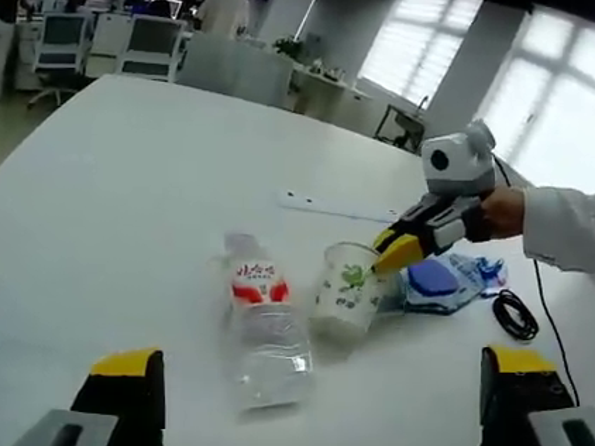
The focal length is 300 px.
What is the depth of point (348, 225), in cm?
49.4
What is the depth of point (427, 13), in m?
3.206
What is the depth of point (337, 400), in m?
0.226
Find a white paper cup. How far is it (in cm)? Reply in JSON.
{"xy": [350, 290], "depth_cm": 27.2}
